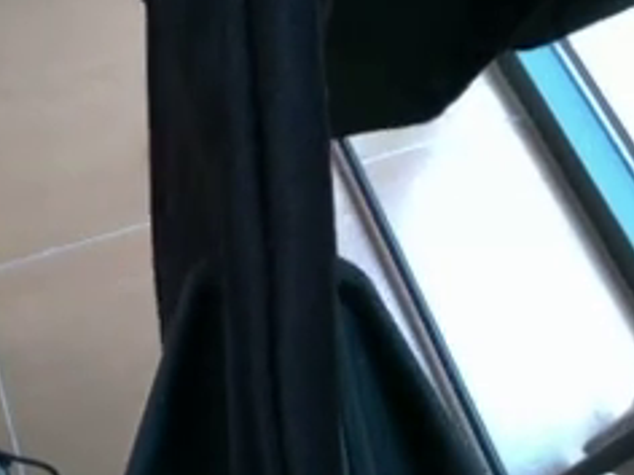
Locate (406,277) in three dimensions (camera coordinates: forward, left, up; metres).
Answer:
(1.371, -0.137, -0.064)

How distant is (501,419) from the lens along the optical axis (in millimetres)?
1271

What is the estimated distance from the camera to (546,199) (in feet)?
4.826

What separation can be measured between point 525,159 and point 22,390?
35.19 inches

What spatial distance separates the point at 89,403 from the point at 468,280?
0.608m

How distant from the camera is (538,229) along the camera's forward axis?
144.2 centimetres

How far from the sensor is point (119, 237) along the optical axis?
1.344 m

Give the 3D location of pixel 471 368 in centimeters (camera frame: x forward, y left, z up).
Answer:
(130.5, -22.6, -19.6)

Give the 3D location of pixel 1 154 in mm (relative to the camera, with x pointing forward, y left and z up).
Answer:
(1394, 519, 139)

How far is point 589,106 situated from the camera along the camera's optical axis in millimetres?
1496

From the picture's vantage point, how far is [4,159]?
138.9 cm

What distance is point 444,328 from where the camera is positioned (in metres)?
1.334

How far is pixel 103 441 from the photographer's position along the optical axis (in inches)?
46.50

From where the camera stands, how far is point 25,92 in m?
1.460

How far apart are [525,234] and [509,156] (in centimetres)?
14.9

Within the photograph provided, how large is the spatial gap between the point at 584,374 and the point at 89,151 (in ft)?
2.778

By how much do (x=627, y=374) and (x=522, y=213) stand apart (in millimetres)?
300
